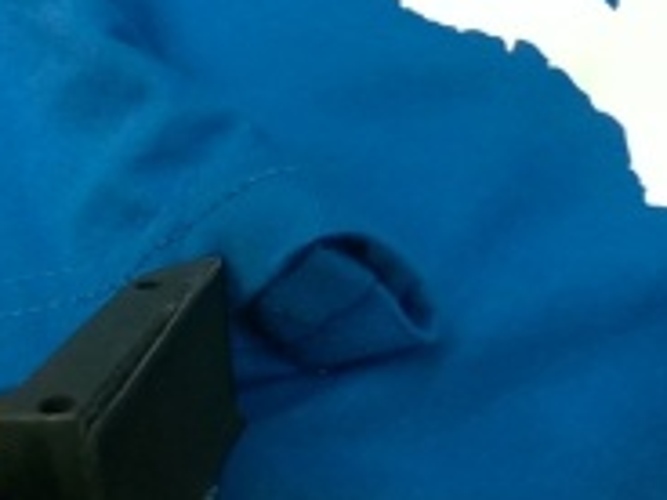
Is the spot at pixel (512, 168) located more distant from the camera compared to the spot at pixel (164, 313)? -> Yes.
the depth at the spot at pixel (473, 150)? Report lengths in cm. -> Maybe 11.0 cm.
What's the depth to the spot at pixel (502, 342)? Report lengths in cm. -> That's 9.4 cm.
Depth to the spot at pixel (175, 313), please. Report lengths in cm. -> I'd estimate 8.2 cm.
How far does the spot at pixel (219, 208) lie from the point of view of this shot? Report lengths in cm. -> Close to 10.1 cm.
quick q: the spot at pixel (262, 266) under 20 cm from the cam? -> Yes.
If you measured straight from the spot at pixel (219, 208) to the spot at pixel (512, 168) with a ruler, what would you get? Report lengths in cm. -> About 4.0 cm.
